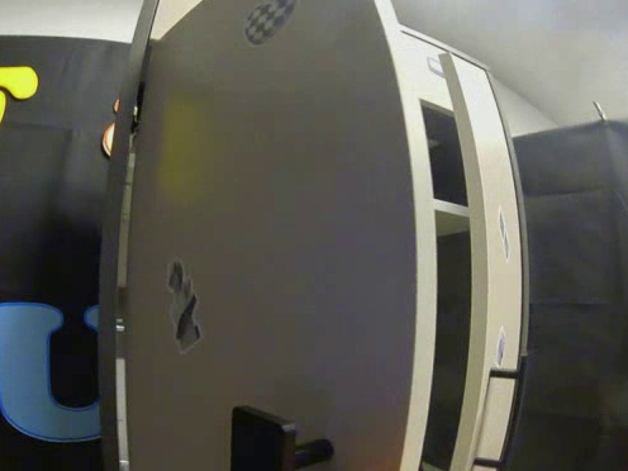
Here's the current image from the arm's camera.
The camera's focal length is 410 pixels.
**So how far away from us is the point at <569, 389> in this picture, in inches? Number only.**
43.2

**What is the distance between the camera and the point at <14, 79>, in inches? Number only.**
27.0

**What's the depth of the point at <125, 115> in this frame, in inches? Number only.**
13.3

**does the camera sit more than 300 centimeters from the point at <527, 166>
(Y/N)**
N

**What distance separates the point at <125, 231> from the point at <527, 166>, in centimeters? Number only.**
151.2

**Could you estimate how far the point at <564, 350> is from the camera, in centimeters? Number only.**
115.9

